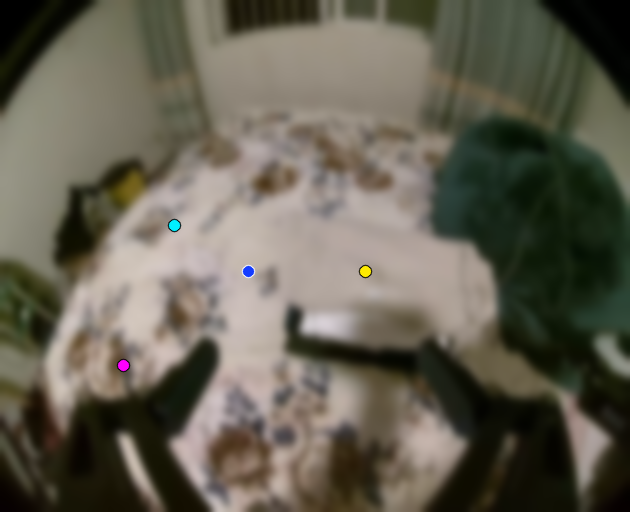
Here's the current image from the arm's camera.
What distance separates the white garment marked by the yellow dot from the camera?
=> 11.9 inches
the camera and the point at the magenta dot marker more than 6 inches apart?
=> yes
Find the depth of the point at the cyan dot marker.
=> 23.5 inches
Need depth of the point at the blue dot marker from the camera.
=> 20.1 inches
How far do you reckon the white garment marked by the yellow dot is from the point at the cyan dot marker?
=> 22.4 inches
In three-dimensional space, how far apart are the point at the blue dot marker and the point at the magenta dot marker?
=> 14.9 inches
